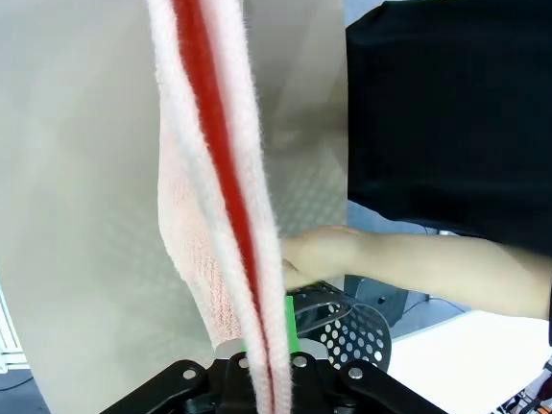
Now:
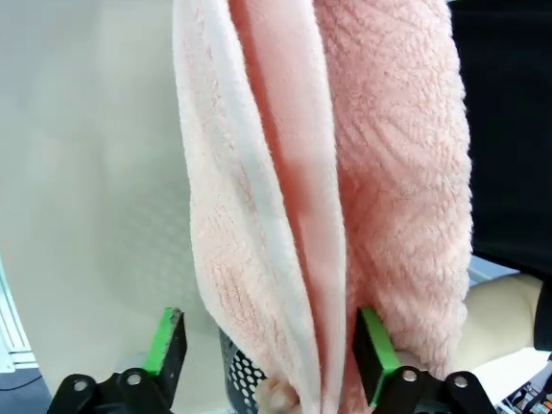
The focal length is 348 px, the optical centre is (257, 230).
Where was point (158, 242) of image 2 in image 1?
[156, 244]
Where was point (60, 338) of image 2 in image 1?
[53, 340]
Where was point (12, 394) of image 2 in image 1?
[5, 394]
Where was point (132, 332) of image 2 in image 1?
[127, 336]
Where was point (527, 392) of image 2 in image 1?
[521, 398]
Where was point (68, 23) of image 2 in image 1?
[68, 16]
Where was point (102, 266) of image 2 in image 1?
[97, 267]
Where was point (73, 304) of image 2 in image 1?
[67, 306]
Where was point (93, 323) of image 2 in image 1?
[87, 325]
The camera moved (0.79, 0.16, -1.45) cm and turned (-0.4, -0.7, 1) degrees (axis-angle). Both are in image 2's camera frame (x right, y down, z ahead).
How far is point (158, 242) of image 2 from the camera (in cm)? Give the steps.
In image 1: (156, 244)
Lens distortion: small
With the camera's turn undone = (156, 244) rotated by (0.4, 0.7, -1) degrees = (161, 243)
Shift in x = 161 - 158 = 3 px, too small to triangulate
Depth: about 52.5 cm
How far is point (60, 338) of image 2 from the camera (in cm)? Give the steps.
In image 1: (53, 340)
Lens distortion: too large to triangulate
Depth: about 51.7 cm
